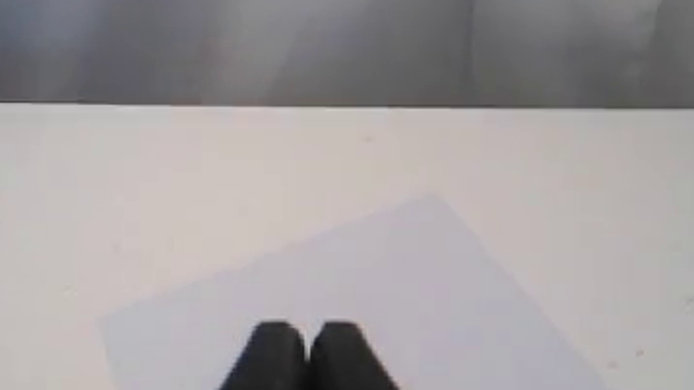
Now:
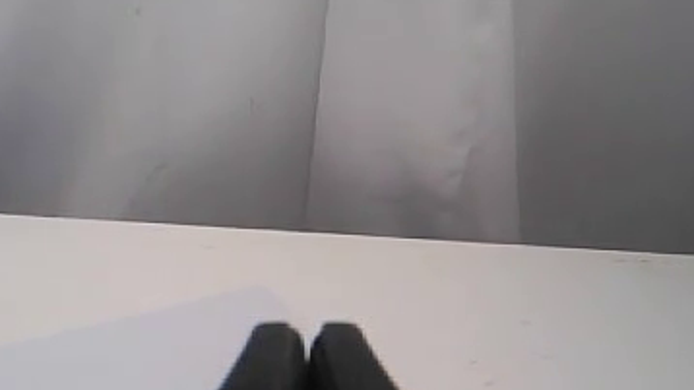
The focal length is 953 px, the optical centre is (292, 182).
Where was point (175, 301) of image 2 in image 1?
[336, 218]
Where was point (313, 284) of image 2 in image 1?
[488, 185]
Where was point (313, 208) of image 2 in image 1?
[483, 64]
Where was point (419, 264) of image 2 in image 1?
[613, 148]
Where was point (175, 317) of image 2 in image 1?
[337, 240]
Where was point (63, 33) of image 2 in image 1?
out of view
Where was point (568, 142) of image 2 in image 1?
out of view
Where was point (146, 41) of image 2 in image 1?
out of view
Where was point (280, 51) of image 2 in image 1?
out of view
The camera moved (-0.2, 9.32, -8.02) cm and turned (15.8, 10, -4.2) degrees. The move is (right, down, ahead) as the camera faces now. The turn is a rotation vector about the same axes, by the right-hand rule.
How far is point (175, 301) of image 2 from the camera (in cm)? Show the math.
Same point in image 1: (336, 218)
Lens distortion: small
Without the rotation = (336, 218) rotated by (-15.8, -10, 4.2) degrees = (153, 490)
Parallax in y = 490 - 301 = 189 px
Pixels from centre = 490 - 182 = 308 px
Depth = (focal length * move down - pixels from centre * move ahead) / parallax = (953 * 9.32 - 308 * (-8.02)) / 189 = (8881.96 - (-2470.16)) / 189 = 11352.12 / 189 = 60.1 cm
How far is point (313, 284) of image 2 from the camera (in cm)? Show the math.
Same point in image 1: (488, 185)
Lens distortion: small
Without the rotation = (488, 185) rotated by (-15.8, -10, 4.2) degrees = (312, 461)
Parallax in y = 461 - 284 = 177 px
Pixels from centre = 461 - 182 = 279 px
Depth = (focal length * move down - pixels from centre * move ahead) / parallax = (953 * 9.32 - 279 * (-8.02)) / 177 = (8881.96 - (-2237.58)) / 177 = 11119.54 / 177 = 62.8 cm
